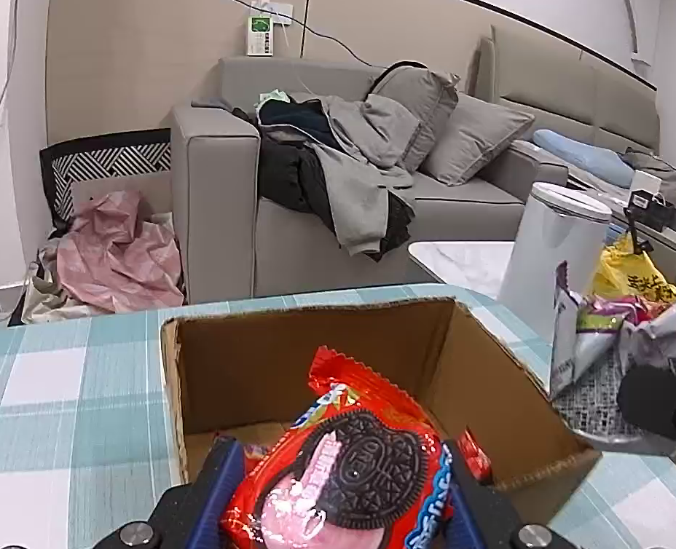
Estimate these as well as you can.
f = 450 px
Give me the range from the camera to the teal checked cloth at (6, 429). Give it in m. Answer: 0.32 m
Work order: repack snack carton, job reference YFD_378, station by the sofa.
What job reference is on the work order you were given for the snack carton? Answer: YFD_378
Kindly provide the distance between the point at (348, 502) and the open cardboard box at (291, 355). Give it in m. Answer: 0.25 m
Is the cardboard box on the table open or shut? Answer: Open
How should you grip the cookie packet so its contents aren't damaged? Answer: Gently, without crushing it
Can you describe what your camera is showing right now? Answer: My gripper is at a red snack packet with a cookie pictured on it, above a cardboard box on a checked tablecloth, with a grey sofa piled with clothes behind.
